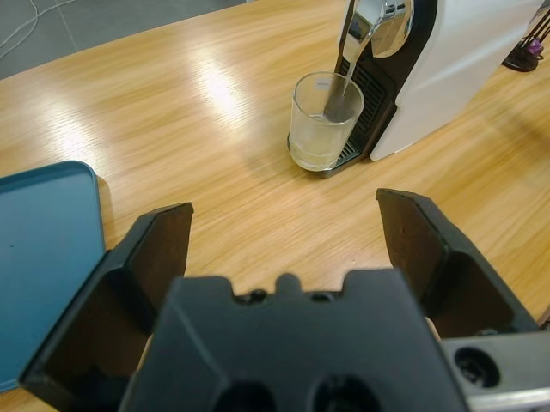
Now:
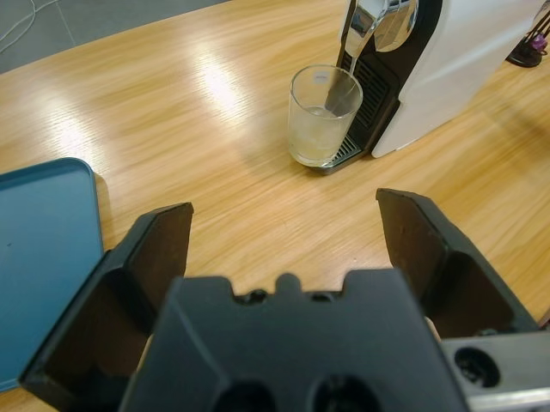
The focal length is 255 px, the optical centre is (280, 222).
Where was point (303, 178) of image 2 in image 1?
[303, 180]
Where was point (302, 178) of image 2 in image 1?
[302, 180]
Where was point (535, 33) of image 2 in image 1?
[531, 38]
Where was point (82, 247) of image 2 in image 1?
[84, 249]
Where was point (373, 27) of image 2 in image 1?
[370, 34]
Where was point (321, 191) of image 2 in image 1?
[321, 194]
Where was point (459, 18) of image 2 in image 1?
[454, 24]
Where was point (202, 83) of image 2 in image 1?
[203, 88]
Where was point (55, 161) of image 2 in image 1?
[58, 164]
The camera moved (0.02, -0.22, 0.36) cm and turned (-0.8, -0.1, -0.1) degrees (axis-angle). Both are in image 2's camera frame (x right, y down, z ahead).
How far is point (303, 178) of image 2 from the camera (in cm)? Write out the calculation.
In image 1: (303, 180)
Lens distortion: small
With the camera's turn undone = (303, 180) rotated by (0.8, 0.1, 0.1) degrees = (304, 176)
Shift in y = 176 - 178 = -2 px, too small to triangulate
Depth by eye ≈ 33.4 cm
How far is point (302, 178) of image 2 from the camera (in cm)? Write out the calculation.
In image 1: (302, 180)
Lens distortion: small
With the camera's turn undone = (302, 180) rotated by (0.8, 0.1, 0.1) degrees = (303, 176)
Shift in y = 176 - 178 = -2 px, too small to triangulate
Depth by eye ≈ 33.4 cm
